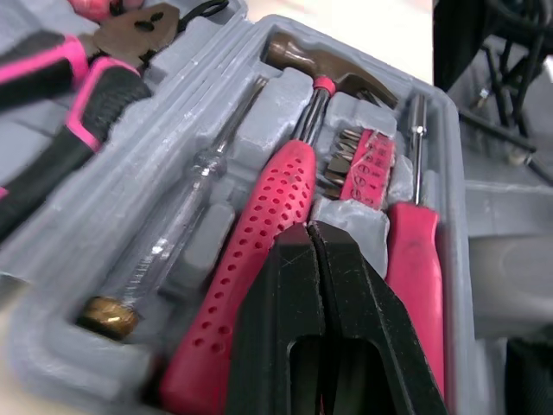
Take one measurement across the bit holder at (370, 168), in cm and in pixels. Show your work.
True size ≈ 1.7 cm
Edge pixels: (352, 163), (389, 174)
Size in pixels = √((389 - 352)² + (174 - 163)²) = 39 px
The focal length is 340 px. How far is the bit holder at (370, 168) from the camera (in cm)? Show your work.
Distance from the camera = focal length · true size / size in pixels = 340 · 1.7 / 39 = 14.8 cm
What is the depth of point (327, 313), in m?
0.061
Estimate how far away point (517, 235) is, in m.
0.262
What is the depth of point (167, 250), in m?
0.110
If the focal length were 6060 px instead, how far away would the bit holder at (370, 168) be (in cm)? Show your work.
Distance from the camera = focal length · true size / size in pixels = 6060 · 1.7 / 39 = 264.2 cm
